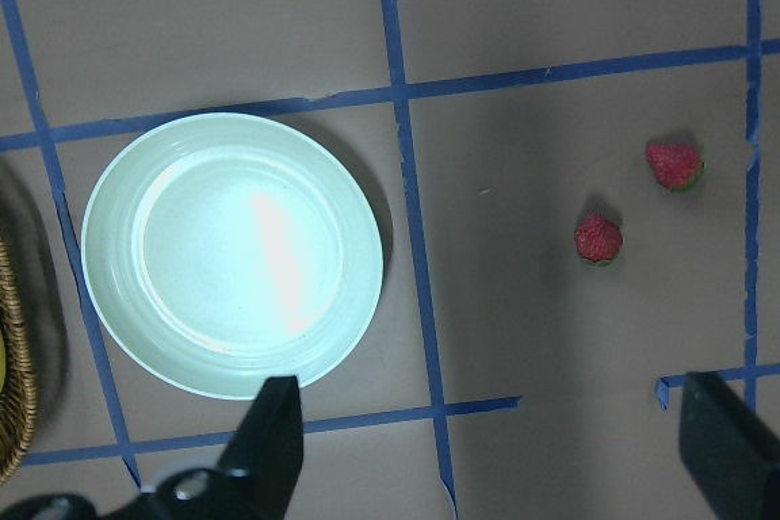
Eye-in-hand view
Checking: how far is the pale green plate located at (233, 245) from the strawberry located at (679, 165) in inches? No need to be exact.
12
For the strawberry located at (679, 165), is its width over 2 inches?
Nope.
